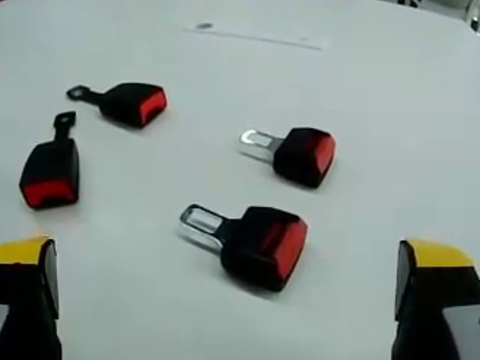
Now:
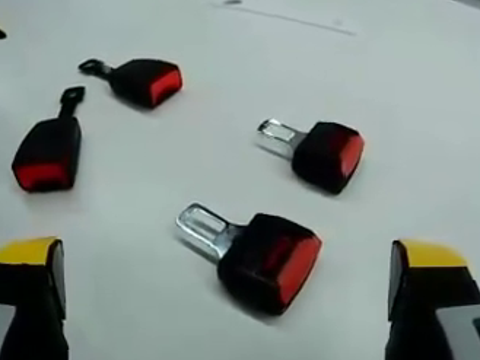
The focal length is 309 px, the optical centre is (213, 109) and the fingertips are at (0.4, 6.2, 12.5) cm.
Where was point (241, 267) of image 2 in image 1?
[242, 250]
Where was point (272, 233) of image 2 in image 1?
[264, 222]
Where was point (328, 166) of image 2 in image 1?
[306, 165]
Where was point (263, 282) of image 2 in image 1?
[262, 260]
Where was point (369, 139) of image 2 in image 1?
[339, 139]
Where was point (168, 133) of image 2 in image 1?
[158, 148]
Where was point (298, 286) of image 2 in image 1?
[293, 262]
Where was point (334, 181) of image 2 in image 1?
[312, 177]
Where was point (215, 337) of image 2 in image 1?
[223, 315]
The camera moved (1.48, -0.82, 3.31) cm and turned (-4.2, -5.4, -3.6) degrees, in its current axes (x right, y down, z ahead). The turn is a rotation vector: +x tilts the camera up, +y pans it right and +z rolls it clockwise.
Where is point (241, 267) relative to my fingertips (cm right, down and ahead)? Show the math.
Same point in image 1: (242, 250)
Lens distortion: noticeable, but triangulation still works here
With the camera's turn undone = (242, 250) rotated by (4.2, 5.4, 3.6) degrees = (262, 227)
Parallax in y = 227 - 267 = -40 px
Pixels from centre = 227 - 109 = 118 px
Depth = (focal length × move down - pixels from centre × move ahead) / parallax = (309 × (-0.82) - 118 × 3.31) / (-40) = (-253.38 - 390.58) / (-40) = -643.96 / (-40) = 16.1 cm
Right of the camera ≈ 1.6 cm
Down from the camera ≈ 9.2 cm
Offset = (right, down, depth) - fingertips = (1.6, 9.2, 16.1) - (0.4, 6.2, 12.5) = (1.2, 3.0, 3.6) cm
Would the fingertips close on that exact spot? no
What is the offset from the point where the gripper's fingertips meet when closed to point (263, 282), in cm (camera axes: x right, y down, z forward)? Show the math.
Same point in image 1: (262, 260)
Lens distortion: too large to triangulate
Depth by eye ≈ 14.6 cm
Right of the camera ≈ 2.7 cm
Down from the camera ≈ 9.3 cm
Offset = (right, down, depth) - fingertips = (2.7, 9.3, 14.6) - (0.4, 6.2, 12.5) = (2.3, 3.1, 2.1) cm
Would the fingertips close on that exact spot? no
